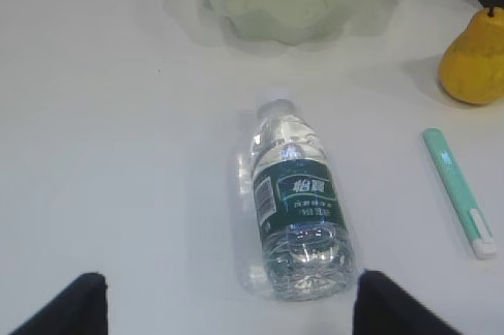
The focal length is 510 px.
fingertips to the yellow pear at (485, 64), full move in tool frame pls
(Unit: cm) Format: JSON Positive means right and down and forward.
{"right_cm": 21.7, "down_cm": -0.4, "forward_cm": 33.4}

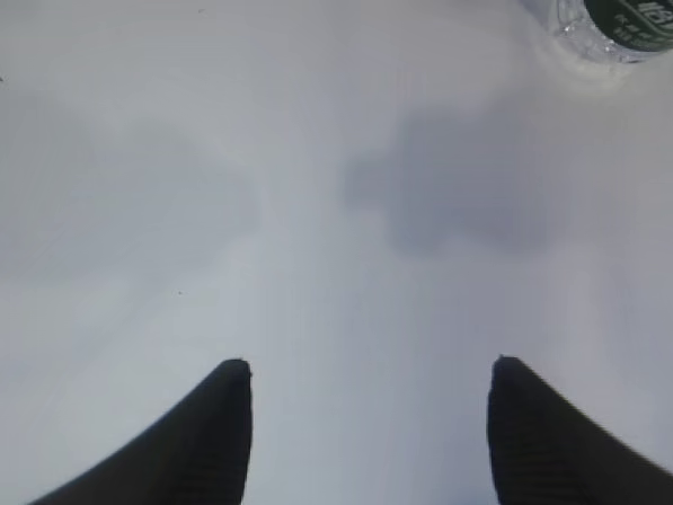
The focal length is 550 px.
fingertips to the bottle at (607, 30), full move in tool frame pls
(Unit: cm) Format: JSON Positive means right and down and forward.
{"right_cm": 9.6, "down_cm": -7.5, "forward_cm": 14.3}

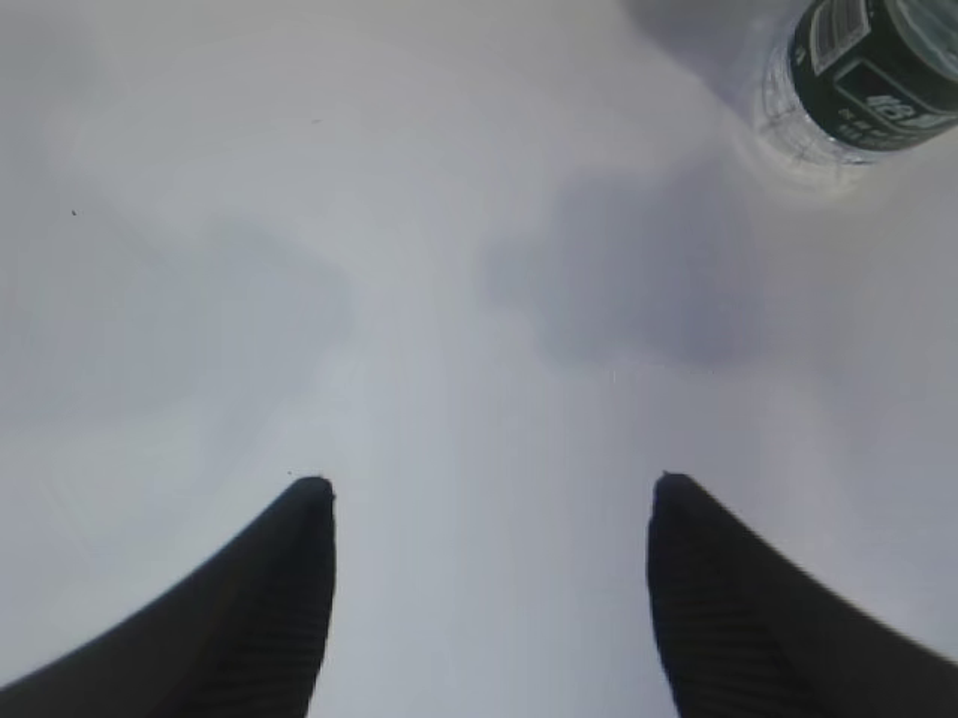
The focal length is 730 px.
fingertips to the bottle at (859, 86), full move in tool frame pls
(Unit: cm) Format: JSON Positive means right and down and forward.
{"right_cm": 10.5, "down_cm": -6.3, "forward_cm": 12.2}

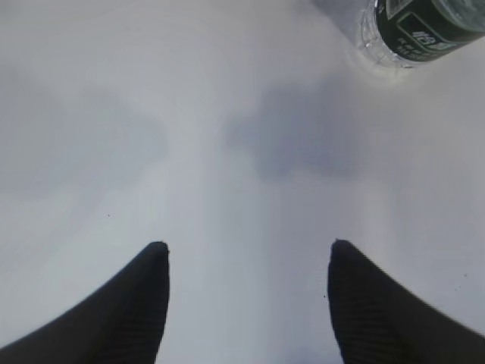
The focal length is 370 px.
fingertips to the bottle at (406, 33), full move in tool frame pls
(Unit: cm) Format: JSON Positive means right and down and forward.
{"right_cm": 9.1, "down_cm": -6.8, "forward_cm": 13.0}

